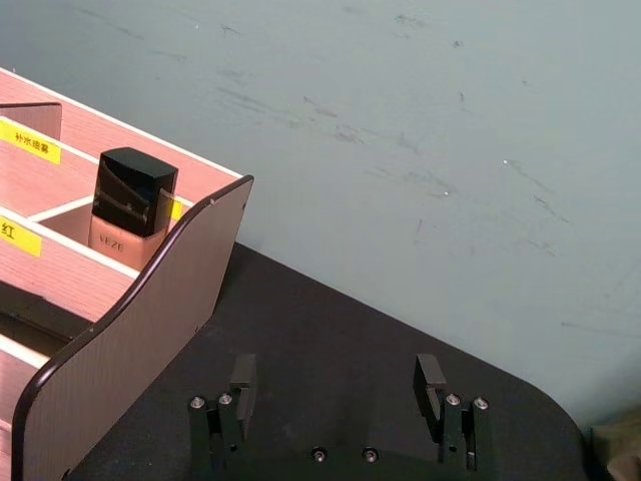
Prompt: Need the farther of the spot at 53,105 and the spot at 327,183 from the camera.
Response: The spot at 327,183.

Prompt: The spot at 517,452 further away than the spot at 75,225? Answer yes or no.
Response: Yes.

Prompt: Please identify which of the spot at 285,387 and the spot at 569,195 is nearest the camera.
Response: The spot at 285,387.

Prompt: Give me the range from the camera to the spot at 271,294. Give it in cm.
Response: About 41.4 centimeters.

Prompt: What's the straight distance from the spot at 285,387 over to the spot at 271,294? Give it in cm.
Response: About 12.0 centimeters.

